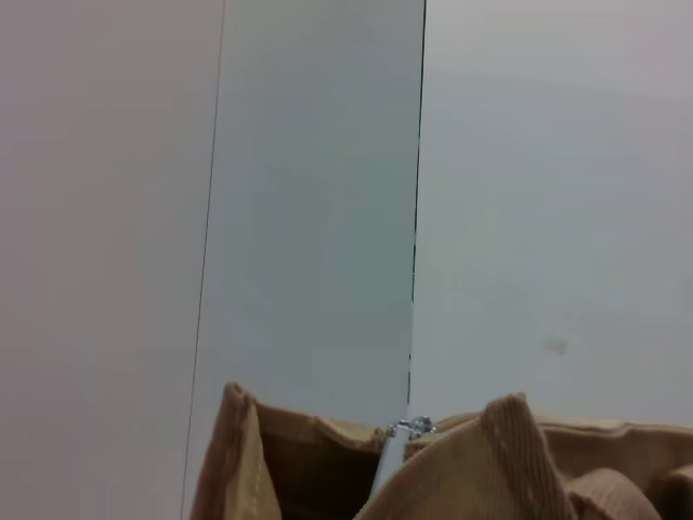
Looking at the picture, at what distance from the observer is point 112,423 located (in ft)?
2.070

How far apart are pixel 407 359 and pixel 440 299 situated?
0.103 m

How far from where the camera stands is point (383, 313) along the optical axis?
3.134ft

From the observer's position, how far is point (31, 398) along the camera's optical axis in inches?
22.78

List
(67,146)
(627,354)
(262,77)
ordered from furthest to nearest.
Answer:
(627,354) > (262,77) > (67,146)

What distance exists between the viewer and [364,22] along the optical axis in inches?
37.15

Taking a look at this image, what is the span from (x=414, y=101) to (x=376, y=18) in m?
0.139

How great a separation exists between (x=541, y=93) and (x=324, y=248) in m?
0.434

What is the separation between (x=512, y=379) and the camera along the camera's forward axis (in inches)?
37.88

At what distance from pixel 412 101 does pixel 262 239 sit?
1.277 ft

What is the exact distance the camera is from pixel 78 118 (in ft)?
2.015

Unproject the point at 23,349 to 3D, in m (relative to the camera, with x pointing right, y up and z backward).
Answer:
(-0.273, -0.074, -0.575)

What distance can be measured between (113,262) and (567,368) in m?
0.646

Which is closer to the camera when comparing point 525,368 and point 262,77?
point 262,77

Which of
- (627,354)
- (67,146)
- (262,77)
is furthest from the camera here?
(627,354)

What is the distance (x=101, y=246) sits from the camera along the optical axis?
62.8 cm

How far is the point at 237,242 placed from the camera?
751 mm

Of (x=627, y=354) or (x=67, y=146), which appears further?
(x=627, y=354)

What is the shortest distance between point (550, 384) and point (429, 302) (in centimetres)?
20.7

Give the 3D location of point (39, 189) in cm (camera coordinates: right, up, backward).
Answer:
(-26.4, 6.5, -58.6)

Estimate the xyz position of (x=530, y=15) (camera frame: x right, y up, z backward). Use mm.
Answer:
(296, 385, -1034)

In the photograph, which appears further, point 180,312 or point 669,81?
point 669,81

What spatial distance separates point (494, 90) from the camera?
3.380 ft
